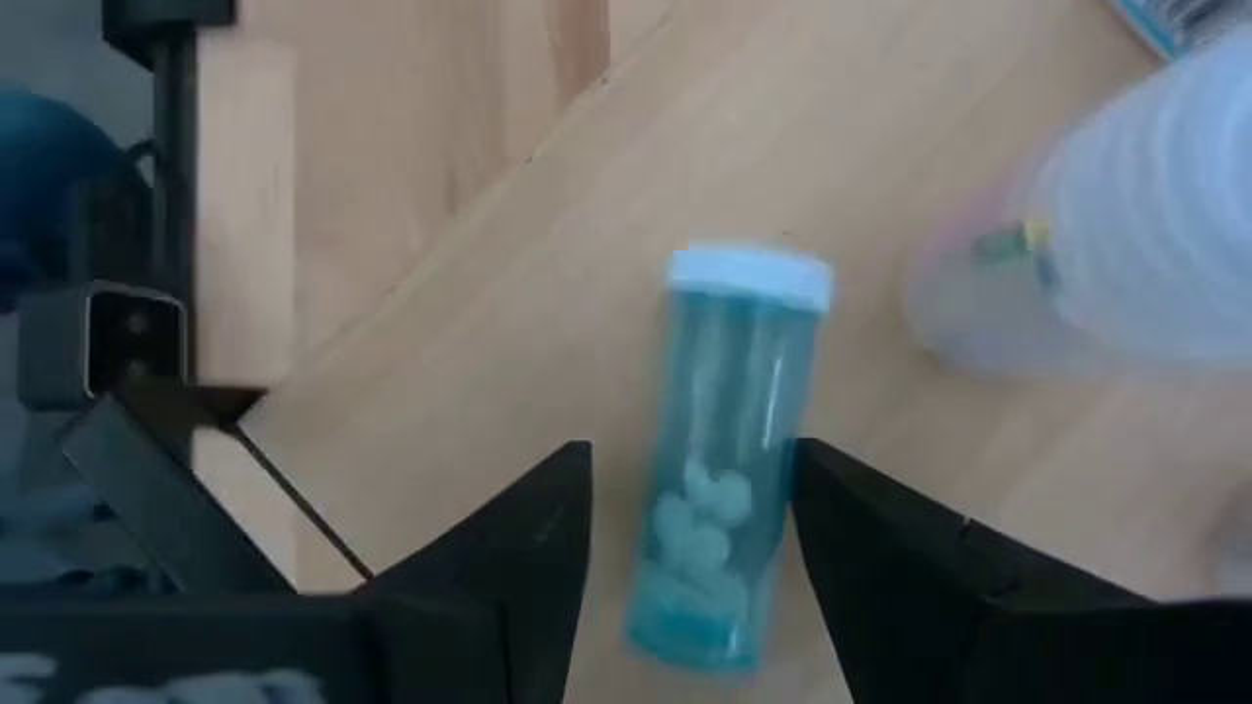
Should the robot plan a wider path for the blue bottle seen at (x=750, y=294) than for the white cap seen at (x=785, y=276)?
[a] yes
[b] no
a
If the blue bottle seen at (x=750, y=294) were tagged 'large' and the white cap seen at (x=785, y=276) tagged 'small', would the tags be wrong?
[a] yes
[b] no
b
